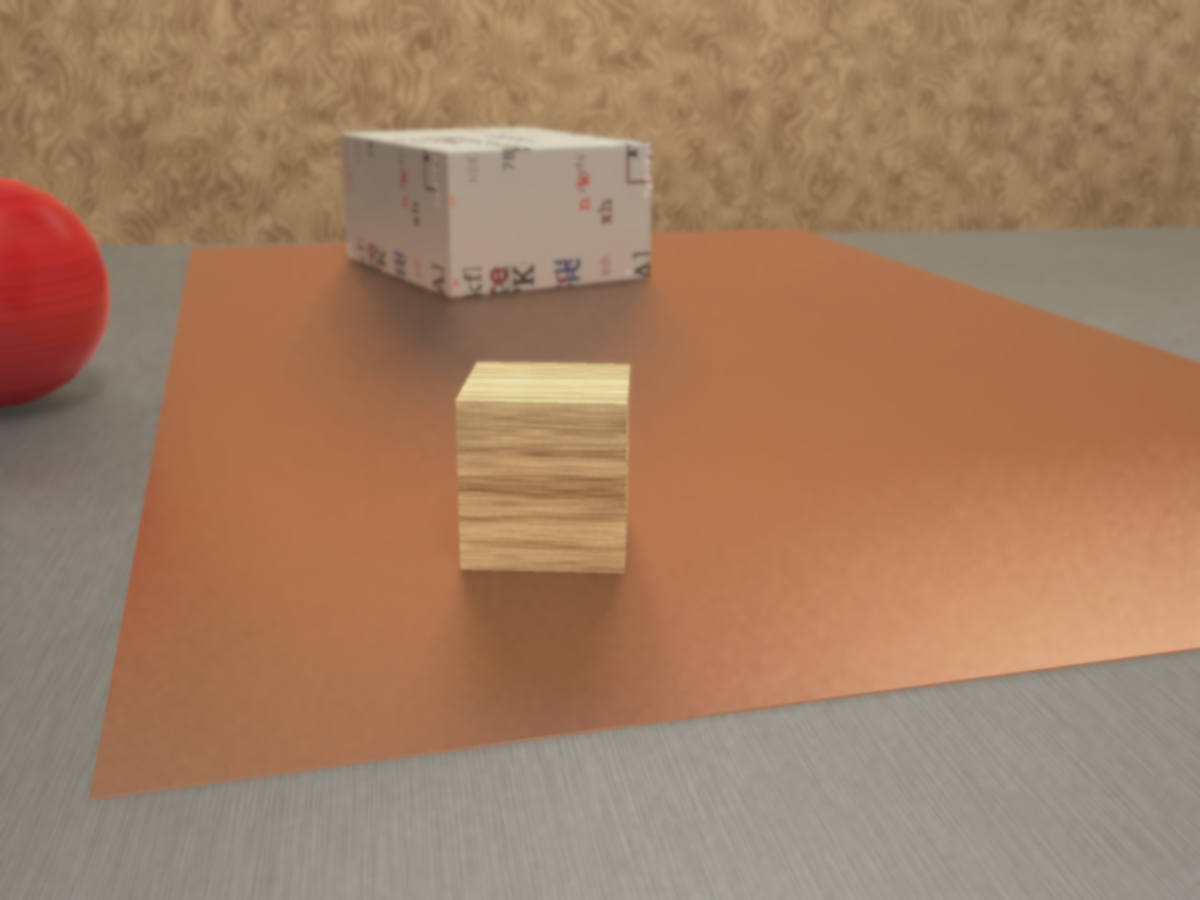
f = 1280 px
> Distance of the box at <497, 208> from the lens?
~49.0 centimetres
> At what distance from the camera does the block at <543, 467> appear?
~23.3 centimetres
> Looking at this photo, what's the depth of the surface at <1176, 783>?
~17.3 centimetres
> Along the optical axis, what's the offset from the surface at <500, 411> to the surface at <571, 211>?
~27.7 centimetres
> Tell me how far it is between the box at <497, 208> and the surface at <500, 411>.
~27.4 centimetres
